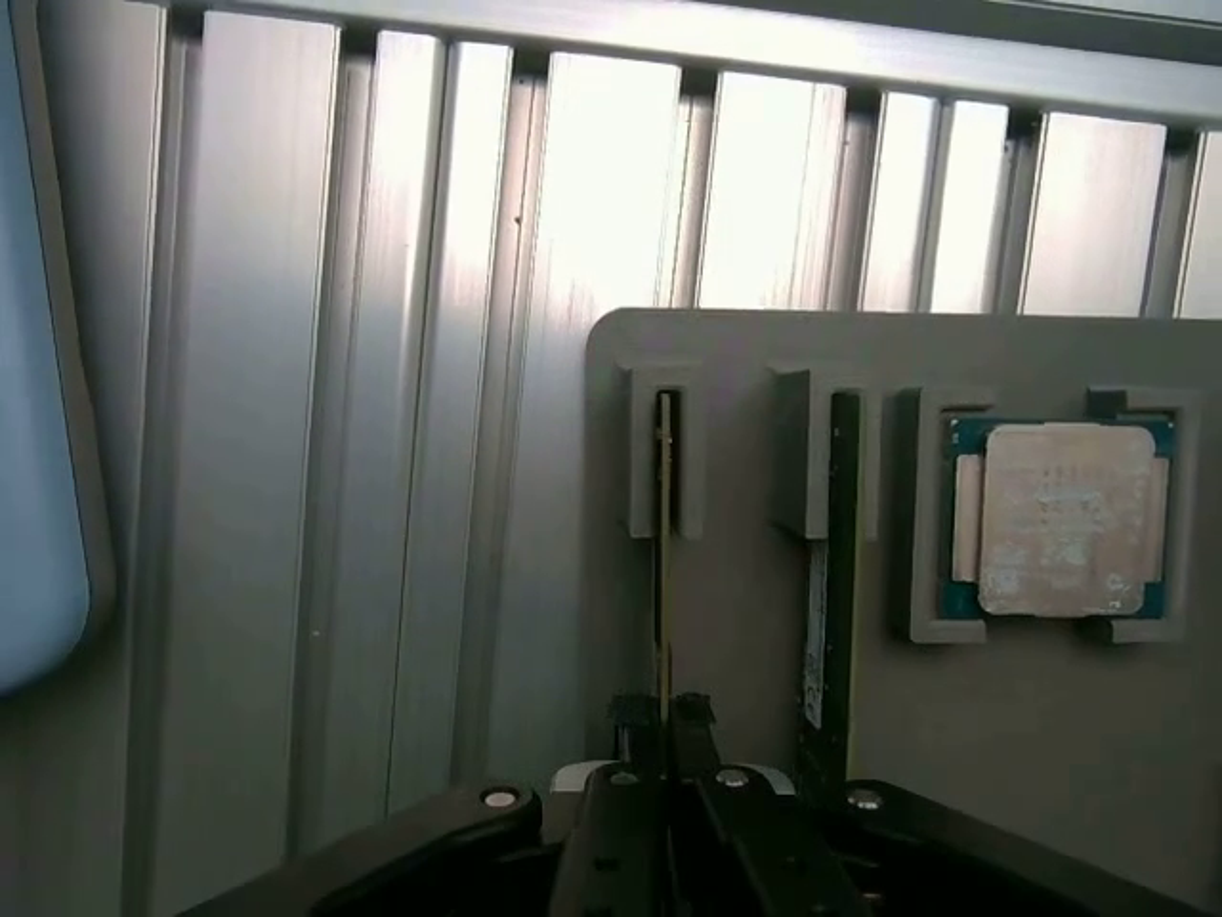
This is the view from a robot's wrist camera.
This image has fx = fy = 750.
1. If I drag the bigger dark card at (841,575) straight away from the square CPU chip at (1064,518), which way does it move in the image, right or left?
left
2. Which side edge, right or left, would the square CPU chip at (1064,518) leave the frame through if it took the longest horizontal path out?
left
